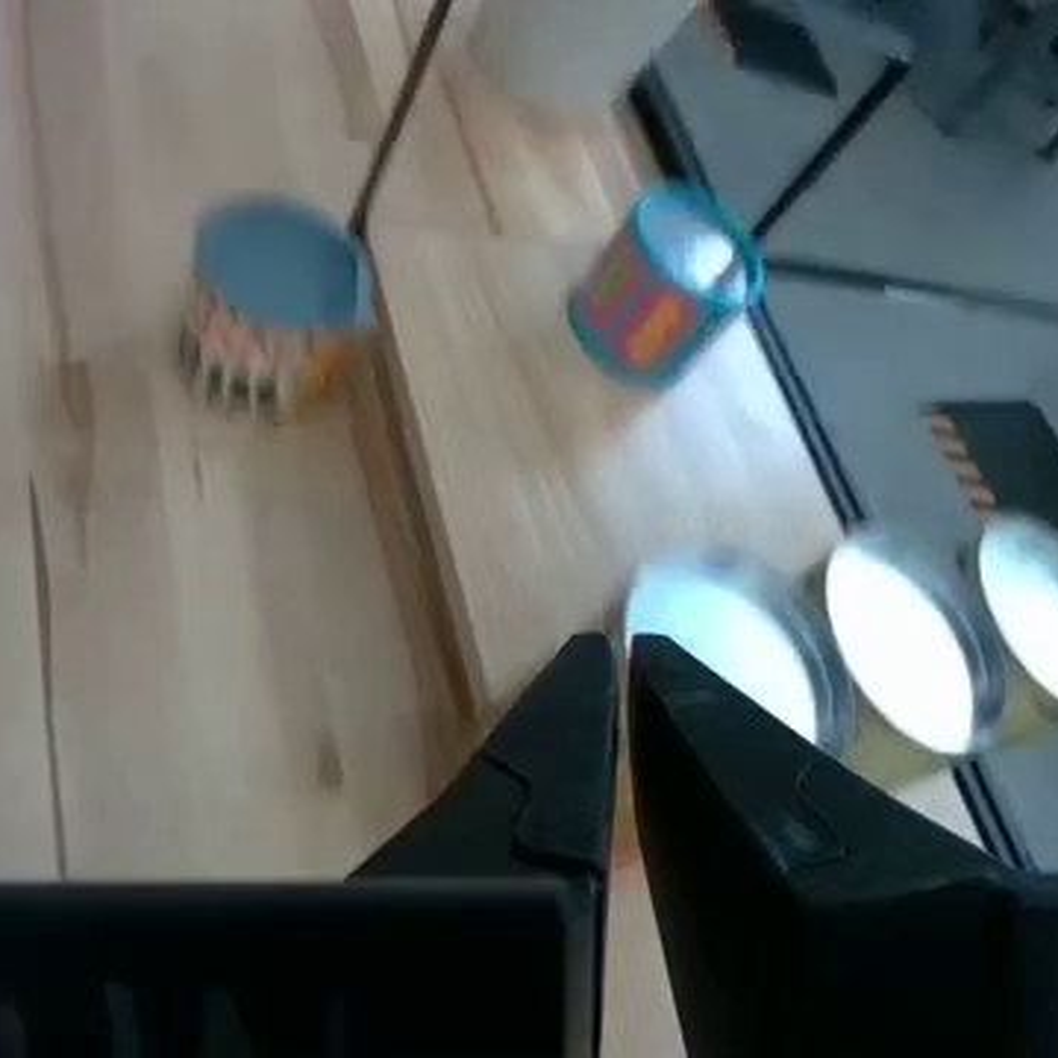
the can at (677, 277)_width (cm): 6
camera depth of the can at (677, 277) (cm): 37
the can at (677, 277) longest dimension (cm): 8
